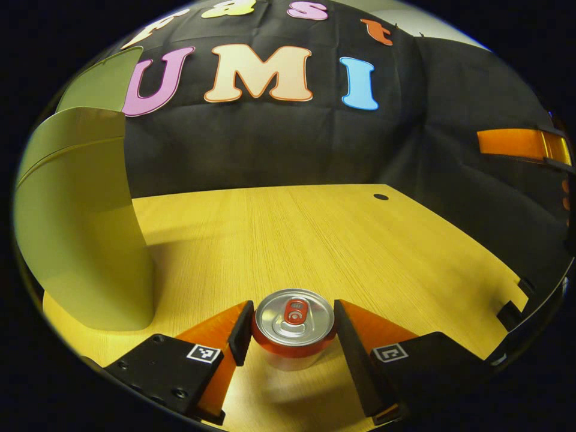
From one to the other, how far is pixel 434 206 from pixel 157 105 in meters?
1.12

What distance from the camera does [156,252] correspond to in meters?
0.31

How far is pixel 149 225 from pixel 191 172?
0.879ft

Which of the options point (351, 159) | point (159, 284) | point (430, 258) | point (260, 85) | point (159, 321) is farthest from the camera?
point (351, 159)

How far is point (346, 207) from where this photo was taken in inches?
20.98

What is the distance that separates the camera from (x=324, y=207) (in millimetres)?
529

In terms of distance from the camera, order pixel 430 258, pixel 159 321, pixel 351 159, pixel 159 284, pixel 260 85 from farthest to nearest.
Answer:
pixel 351 159, pixel 260 85, pixel 430 258, pixel 159 284, pixel 159 321

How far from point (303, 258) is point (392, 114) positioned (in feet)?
2.39

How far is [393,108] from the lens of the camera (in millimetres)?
576

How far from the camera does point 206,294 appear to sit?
0.783 feet

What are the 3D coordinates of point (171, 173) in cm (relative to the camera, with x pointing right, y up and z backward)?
(-40.5, 16.9, -56.2)

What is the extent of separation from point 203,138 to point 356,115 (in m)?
0.54

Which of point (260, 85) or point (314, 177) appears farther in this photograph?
point (314, 177)

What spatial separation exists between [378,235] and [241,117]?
1.816ft

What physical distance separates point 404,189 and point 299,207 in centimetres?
58.8

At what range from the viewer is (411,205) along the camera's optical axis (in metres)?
0.57

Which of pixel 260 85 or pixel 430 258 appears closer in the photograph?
pixel 430 258

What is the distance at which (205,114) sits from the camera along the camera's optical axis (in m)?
0.49

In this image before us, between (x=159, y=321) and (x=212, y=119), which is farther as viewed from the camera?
(x=212, y=119)

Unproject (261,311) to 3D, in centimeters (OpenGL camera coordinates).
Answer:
(-1.9, -7.6, -12.0)

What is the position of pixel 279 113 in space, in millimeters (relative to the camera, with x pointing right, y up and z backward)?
(-32, 376, -540)

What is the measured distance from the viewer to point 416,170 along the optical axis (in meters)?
0.72

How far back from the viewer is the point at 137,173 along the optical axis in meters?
0.52
